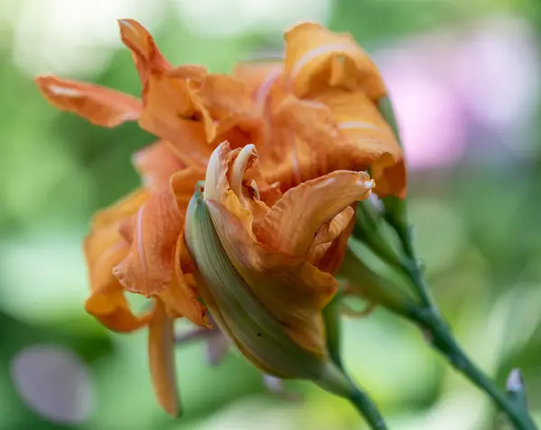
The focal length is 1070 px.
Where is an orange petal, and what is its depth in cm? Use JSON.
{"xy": [278, 281], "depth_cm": 30.3}
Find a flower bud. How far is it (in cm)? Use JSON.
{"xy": [249, 309], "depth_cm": 31.1}
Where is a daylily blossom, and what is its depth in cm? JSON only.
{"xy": [244, 188], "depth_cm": 29.9}
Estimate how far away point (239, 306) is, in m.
0.31
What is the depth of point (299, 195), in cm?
29.0
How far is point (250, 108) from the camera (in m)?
0.33
